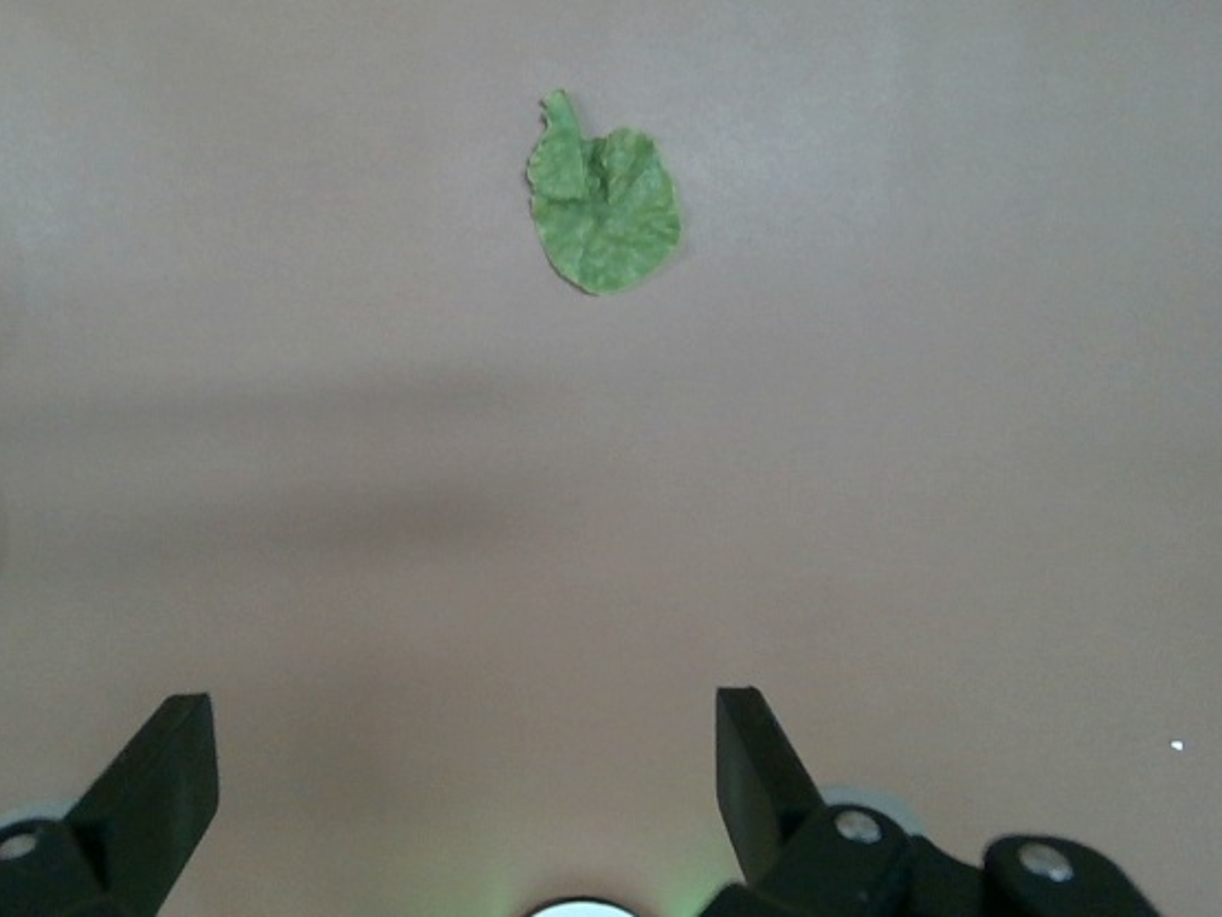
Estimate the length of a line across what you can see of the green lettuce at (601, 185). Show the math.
Real size ≈ 9.6 cm
Endpoints: (532, 209), (662, 166)
Size in the image = sqrt((662 - 532)^2 + (209 - 166)^2) = 137 px
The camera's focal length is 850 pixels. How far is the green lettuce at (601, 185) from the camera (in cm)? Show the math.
Distance from the camera = focal length * real size / size in the image = 850 * 9.6 / 137 = 59.6 cm
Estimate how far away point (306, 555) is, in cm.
66.4
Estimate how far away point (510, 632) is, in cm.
66.5
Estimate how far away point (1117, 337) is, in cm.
60.7
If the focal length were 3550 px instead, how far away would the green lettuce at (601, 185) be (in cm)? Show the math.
Distance from the camera = focal length * real size / size in the image = 3550 * 9.6 / 137 = 248.8 cm
